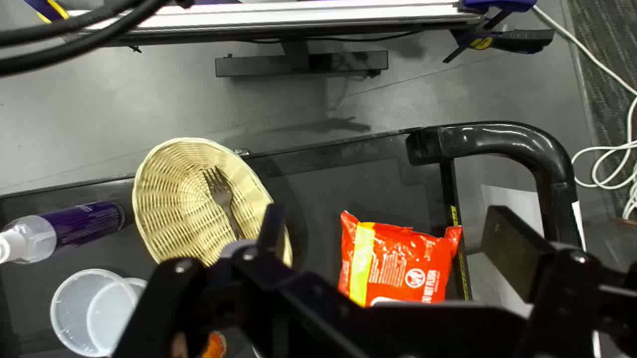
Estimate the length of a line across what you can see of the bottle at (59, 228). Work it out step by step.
Real span ≈ 4.2 cm
Edges: (56, 211), (64, 248)
Span in the image = sqrt((64 - 56)^2 + (248 - 211)^2) = 38 px
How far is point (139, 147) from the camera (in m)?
1.394
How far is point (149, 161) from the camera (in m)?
0.455
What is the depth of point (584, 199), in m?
1.343
